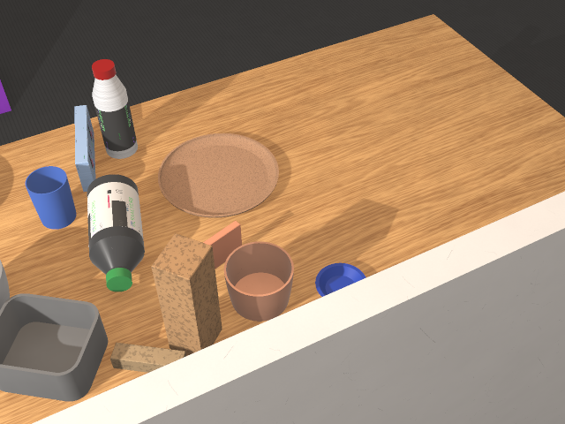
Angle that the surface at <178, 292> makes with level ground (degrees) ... 90 degrees
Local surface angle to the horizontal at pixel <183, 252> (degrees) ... 0 degrees
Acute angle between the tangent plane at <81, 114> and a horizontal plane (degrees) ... 2 degrees
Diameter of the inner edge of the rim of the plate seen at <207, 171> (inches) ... 7 in
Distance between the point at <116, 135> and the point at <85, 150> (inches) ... 2 in
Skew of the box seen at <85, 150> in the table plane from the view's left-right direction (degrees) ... 78 degrees
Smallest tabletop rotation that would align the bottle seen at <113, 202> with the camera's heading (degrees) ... 12 degrees
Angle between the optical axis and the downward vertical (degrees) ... 43 degrees
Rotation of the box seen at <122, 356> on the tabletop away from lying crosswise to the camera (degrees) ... 8 degrees
